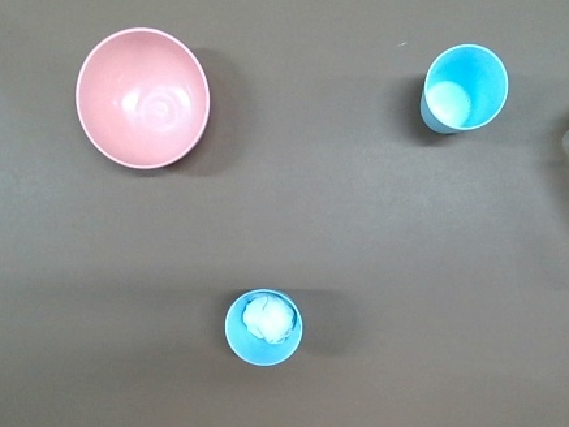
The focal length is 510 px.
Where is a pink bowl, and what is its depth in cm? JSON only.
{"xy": [141, 85], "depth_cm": 53.2}
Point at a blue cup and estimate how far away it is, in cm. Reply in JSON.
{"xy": [465, 85], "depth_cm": 52.1}
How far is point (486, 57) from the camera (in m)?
0.469
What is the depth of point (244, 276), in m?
0.574
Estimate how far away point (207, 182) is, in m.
0.561
